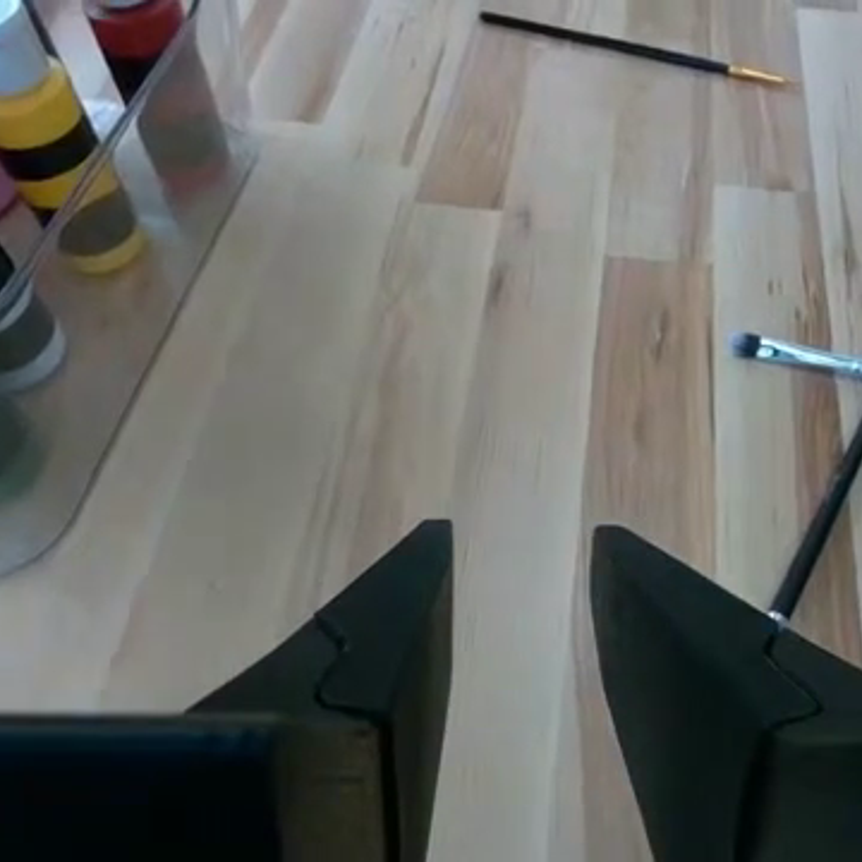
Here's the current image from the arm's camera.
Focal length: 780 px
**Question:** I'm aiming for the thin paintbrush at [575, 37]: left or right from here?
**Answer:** right

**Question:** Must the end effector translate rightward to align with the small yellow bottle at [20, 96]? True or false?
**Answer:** False

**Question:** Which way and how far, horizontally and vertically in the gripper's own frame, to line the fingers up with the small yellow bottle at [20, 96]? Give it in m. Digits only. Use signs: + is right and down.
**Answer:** [-0.153, -0.074]

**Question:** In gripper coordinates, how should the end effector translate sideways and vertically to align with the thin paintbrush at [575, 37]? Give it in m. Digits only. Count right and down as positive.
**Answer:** [0.047, -0.113]

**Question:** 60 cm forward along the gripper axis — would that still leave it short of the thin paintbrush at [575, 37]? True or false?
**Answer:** False

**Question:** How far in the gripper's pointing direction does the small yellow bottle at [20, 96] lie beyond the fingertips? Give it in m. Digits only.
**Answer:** 0.173

